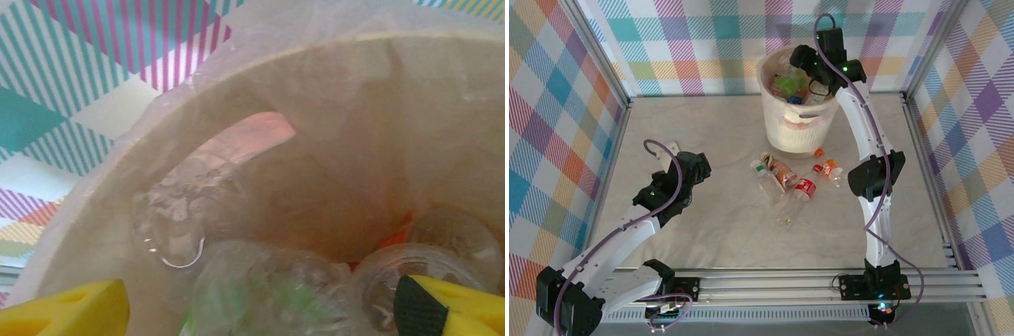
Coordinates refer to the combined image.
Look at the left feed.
gap fingertips the bin at column 399, row 130	9cm.
